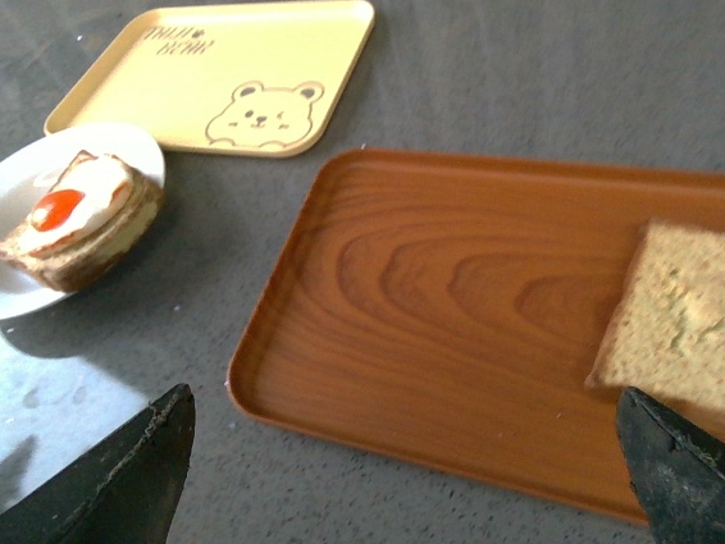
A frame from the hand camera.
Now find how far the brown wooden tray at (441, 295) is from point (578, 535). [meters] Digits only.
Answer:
0.149
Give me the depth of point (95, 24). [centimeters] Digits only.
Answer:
65.1
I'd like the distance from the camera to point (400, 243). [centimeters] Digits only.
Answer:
35.0
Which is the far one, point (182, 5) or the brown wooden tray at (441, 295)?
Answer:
point (182, 5)
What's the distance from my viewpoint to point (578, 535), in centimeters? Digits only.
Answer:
23.5
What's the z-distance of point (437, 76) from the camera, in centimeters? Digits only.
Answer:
44.9
